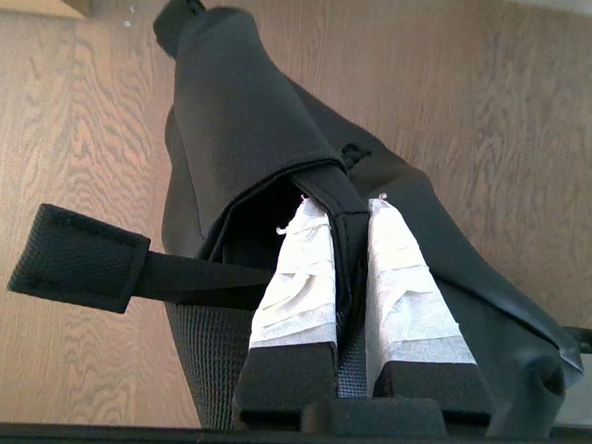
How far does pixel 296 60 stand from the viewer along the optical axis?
2.108ft

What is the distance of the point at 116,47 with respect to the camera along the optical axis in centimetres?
63.3

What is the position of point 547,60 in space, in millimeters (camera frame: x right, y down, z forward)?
(415, -267, 646)

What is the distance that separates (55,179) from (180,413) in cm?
47.9

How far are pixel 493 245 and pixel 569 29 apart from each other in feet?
1.226

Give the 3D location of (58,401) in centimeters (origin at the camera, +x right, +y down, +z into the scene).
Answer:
(-44.6, 33.8, 75.0)

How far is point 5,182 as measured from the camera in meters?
0.669

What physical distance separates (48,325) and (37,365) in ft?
0.282

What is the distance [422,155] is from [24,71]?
0.653 metres

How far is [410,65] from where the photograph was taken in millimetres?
646

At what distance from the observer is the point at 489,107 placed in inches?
25.90

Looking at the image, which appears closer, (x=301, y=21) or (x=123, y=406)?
(x=301, y=21)

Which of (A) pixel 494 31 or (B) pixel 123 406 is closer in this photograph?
(A) pixel 494 31

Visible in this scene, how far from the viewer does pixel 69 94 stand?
2.109ft

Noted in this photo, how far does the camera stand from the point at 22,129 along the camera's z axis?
653 millimetres

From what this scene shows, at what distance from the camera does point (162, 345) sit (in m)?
0.723

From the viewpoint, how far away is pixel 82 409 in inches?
29.64

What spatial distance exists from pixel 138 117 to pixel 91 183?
0.444 ft

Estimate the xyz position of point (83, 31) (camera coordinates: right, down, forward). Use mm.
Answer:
(-329, -296, 627)

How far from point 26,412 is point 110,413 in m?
0.157
